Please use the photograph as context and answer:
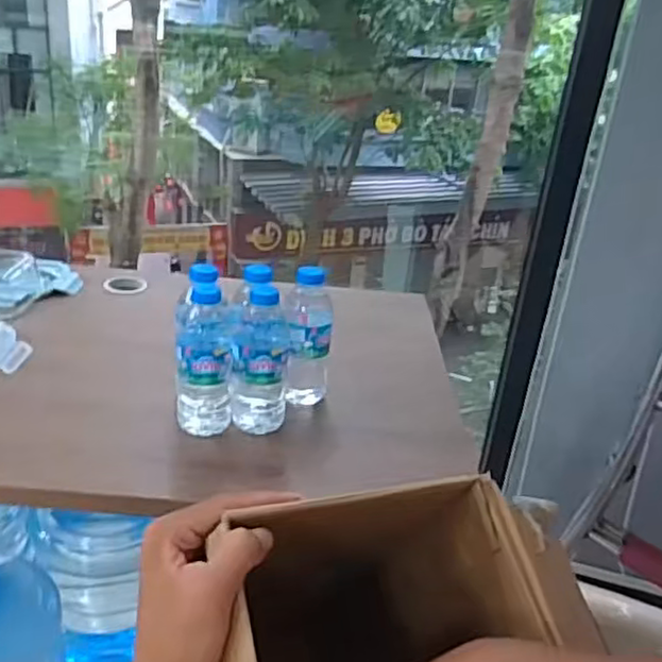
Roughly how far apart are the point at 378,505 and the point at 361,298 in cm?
62.8

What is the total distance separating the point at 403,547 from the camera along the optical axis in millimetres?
546

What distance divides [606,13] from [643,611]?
119.5 cm

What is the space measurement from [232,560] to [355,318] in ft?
2.315

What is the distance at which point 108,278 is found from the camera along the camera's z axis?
3.667ft

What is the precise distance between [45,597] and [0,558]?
205 millimetres

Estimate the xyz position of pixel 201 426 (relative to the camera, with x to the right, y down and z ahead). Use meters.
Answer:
(-0.145, 0.107, 0.783)

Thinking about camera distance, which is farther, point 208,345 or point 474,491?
point 208,345

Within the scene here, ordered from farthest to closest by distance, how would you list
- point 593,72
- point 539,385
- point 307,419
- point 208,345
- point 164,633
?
point 539,385 → point 593,72 → point 307,419 → point 208,345 → point 164,633

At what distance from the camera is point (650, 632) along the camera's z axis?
153.1cm

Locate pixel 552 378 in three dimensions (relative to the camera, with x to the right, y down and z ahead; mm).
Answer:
(421, 92, 1368)

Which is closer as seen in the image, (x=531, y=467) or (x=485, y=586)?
(x=485, y=586)

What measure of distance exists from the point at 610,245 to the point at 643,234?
64 mm

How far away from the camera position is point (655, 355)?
1.180 metres

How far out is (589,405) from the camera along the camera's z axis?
1307mm

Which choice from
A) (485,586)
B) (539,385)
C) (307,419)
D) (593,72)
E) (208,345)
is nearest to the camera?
(485,586)

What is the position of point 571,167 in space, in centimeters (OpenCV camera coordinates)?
(41.9, -28.6, 125.4)

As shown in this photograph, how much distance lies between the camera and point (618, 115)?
1.155 meters

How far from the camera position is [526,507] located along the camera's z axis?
0.480 m

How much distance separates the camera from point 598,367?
50.20 inches

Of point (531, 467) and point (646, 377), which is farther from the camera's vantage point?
point (531, 467)

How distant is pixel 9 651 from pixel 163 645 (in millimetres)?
829

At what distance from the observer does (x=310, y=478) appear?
0.745 metres
